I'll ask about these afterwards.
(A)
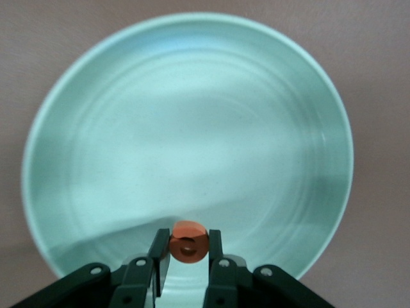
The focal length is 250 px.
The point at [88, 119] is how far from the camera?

~140 millimetres

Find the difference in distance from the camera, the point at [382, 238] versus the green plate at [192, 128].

~62 millimetres

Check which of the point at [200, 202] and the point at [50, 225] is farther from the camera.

The point at [200, 202]

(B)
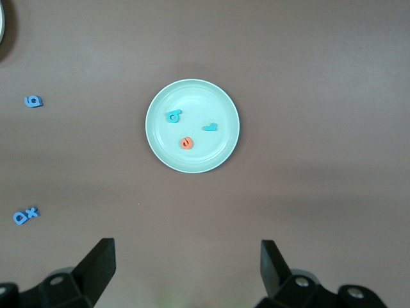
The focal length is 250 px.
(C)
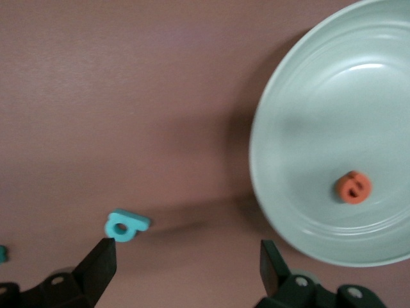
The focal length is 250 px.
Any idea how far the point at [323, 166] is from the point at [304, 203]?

~34 millimetres

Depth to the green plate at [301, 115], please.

~190 millimetres

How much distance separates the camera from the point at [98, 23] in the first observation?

~141 millimetres

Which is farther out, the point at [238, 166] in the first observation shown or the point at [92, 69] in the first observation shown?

The point at [238, 166] in the first observation shown

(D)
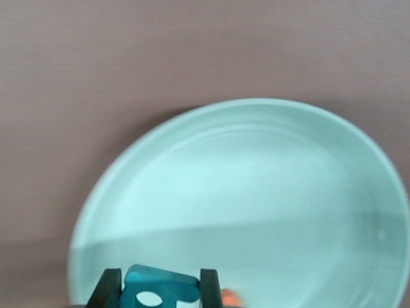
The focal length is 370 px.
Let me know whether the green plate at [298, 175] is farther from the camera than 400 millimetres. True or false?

False

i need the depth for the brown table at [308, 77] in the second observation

~518 millimetres

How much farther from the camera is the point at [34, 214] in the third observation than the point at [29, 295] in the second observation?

99 millimetres

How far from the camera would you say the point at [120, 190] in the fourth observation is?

~198 millimetres

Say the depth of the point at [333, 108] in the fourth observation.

~224 millimetres

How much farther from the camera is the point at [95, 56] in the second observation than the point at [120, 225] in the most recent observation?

321 millimetres

